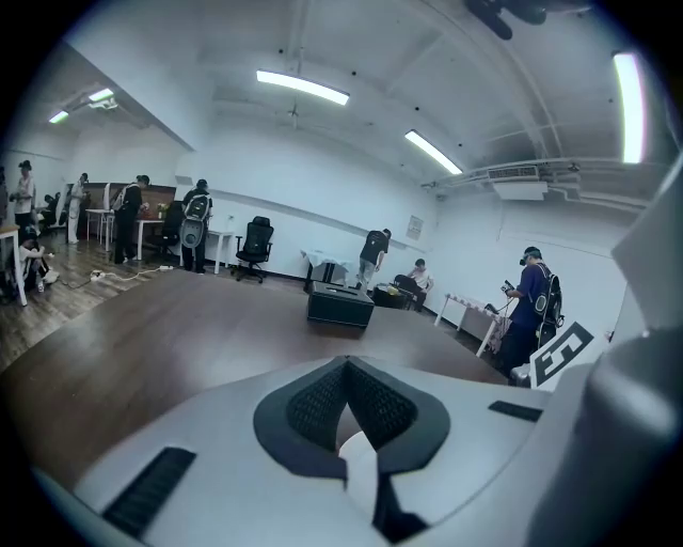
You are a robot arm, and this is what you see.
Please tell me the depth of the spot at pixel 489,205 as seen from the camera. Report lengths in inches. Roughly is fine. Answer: Around 112 inches
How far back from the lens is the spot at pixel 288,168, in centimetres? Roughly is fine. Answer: Around 291 centimetres
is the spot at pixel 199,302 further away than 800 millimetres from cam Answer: No
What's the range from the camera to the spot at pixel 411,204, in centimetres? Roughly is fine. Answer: Around 389 centimetres
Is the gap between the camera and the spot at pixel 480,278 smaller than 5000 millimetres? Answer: Yes
